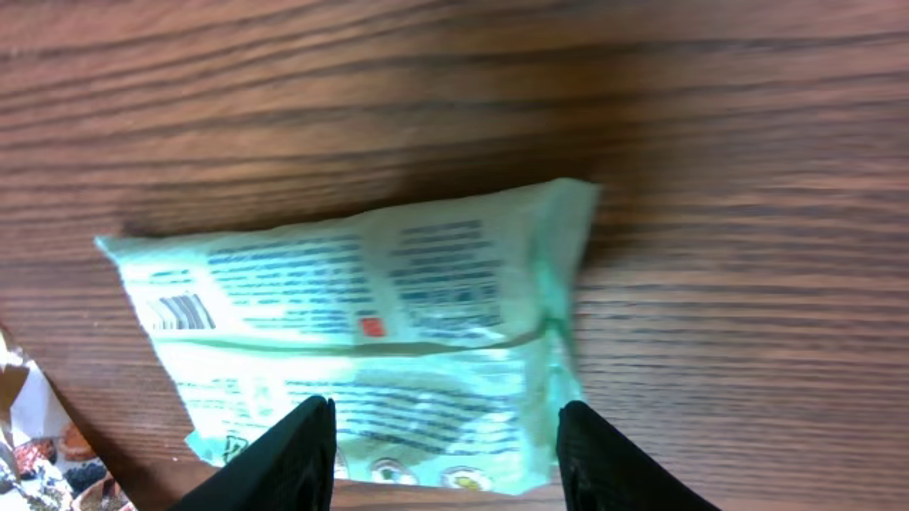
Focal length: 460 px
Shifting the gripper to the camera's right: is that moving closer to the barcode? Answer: no
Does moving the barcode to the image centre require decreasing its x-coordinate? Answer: no
